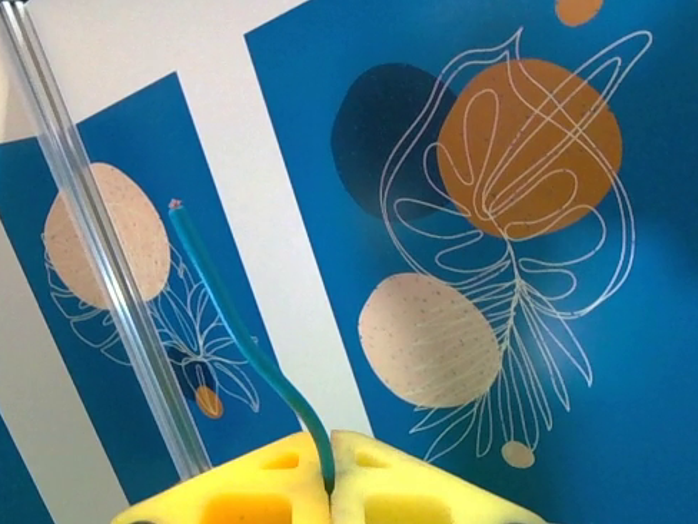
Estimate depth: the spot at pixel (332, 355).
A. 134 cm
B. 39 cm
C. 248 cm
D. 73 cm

D.

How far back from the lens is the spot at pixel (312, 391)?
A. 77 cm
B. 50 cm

A.

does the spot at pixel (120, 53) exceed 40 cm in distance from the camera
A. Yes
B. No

A.

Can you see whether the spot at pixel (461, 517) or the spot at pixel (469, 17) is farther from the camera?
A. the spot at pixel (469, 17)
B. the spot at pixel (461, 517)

A.

